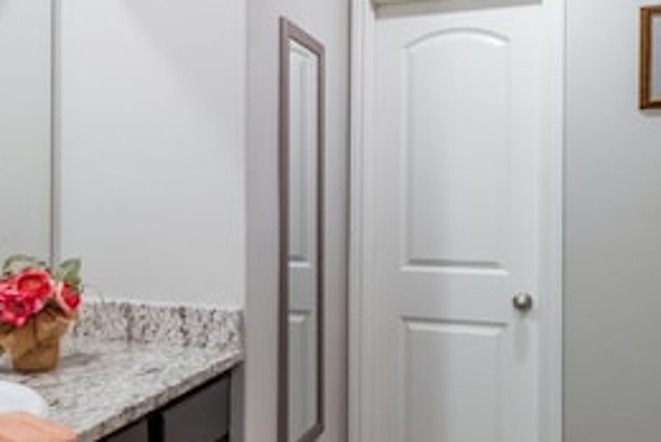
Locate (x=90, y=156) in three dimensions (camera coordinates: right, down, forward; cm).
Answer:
(-68, -18, 190)

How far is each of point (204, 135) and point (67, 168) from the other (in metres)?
0.45

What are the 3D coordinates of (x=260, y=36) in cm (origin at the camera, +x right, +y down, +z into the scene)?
(-20, -50, 185)

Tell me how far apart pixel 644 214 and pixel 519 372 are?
2.32 ft

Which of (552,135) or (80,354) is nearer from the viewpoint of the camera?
(80,354)

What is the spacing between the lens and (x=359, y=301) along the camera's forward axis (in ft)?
8.80

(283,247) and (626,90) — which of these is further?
(626,90)

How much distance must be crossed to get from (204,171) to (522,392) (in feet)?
4.99

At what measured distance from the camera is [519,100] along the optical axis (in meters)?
2.59

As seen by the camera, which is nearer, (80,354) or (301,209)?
(80,354)

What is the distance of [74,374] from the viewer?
1.54 m

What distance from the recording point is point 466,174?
2646mm

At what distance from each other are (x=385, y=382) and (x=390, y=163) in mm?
848

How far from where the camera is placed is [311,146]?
2281 mm

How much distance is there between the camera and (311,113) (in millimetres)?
2284

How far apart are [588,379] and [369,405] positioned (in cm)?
78

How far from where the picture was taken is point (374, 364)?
108 inches

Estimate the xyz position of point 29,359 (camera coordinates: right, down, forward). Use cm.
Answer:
(-70, 32, 154)

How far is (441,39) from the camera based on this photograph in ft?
8.75

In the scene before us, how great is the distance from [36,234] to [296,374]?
2.90ft

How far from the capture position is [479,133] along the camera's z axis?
2.63 m
